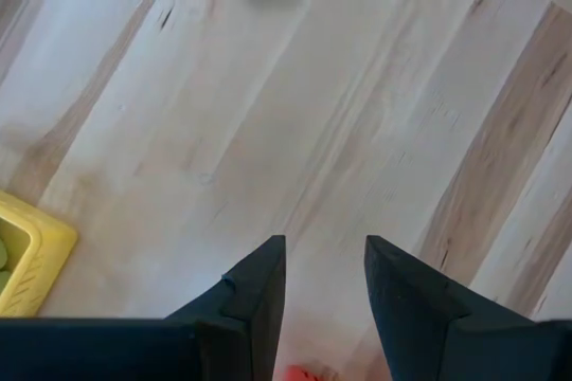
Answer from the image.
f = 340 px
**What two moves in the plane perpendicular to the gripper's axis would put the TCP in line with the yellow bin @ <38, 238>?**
0.135 m left and 0.020 m down.

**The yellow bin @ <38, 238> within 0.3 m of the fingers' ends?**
Yep.

